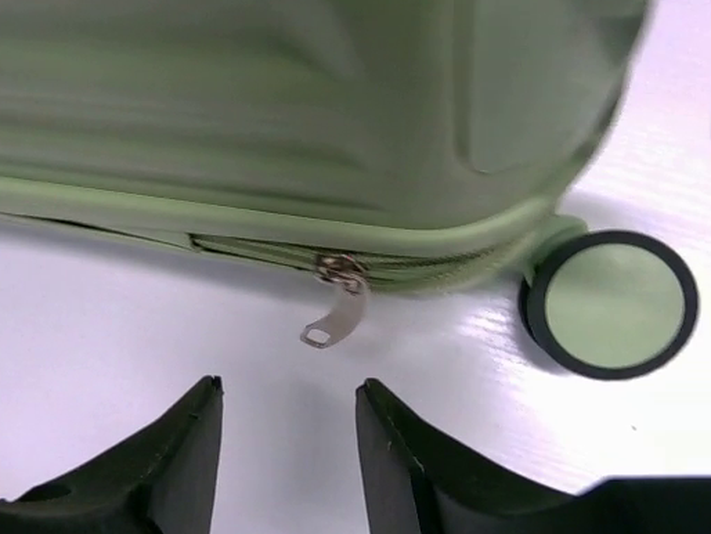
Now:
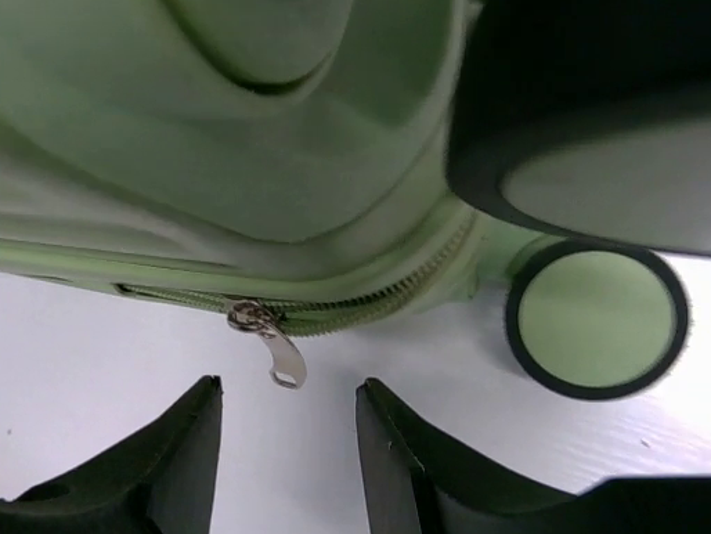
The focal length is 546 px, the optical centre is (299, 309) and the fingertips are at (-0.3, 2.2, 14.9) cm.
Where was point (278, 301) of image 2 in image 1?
[376, 256]
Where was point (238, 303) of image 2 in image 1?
[330, 257]
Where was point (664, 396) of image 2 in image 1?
[671, 379]
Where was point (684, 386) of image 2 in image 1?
[689, 371]
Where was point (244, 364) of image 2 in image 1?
[247, 353]
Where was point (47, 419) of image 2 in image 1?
[21, 401]
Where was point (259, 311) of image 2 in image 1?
[349, 267]
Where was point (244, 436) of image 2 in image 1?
[242, 427]
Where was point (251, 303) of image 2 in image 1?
[345, 258]
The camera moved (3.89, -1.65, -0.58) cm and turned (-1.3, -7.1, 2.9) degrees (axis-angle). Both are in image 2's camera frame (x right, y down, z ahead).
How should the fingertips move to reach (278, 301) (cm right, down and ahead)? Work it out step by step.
Match in image 1: (376, 256)
Lens distortion: small
With the camera's turn undone = (376, 256) rotated by (1.3, 7.1, -2.9) degrees = (444, 236)
Shift in x = 444 − 278 = 166 px
Pixels from centre = 444 − 299 = 145 px
Depth = (focal length × move right − pixels from centre × move ahead) ÷ shift = (546 × 3.89 − 145 × (-0.58)) ÷ 166 = (2123.94 − (-84.1)) ÷ 166 = 2208.04 ÷ 166 = 13.3 cm
Right of the camera = (x − centre x) × depth ÷ focal length = (278 − 299) × 13.3 ÷ 546 = -0.5 cm
Down from the camera = (y − centre y) × depth ÷ focal length = (301 − 309) × 13.3 ÷ 546 = -0.2 cm
Offset = (right, down, depth) − fingertips = (-0.5, -0.2, 13.3) − (-0.3, 2.2, 14.9) = (-0.2, -2.4, -1.6) cm
Would closing now pinch that exact spot? no
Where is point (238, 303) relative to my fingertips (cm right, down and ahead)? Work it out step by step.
Match in image 1: (330, 257)
Lens distortion: small
With the camera's turn undone = (330, 257) rotated by (1.3, 7.1, -2.9) degrees = (396, 240)
Shift in x = 396 − 238 = 158 px
Pixels from centre = 396 − 299 = 97 px
Depth = (focal length × move right − pixels from centre × move ahead) ÷ shift = (546 × 3.89 − 97 × (-0.58)) ÷ 158 = (2123.94 − (-56.26)) ÷ 158 = 2180.2 ÷ 158 = 13.8 cm
Right of the camera = (x − centre x) × depth ÷ focal length = (238 − 299) × 13.8 ÷ 546 = -1.5 cm
Down from the camera = (y − centre y) × depth ÷ focal length = (303 − 309) × 13.8 ÷ 546 = -0.2 cm
Offset = (right, down, depth) − fingertips = (-1.5, -0.2, 13.8) − (-0.3, 2.2, 14.9) = (-1.2, -2.4, -1.1) cm
Would closing now pinch that exact spot? no
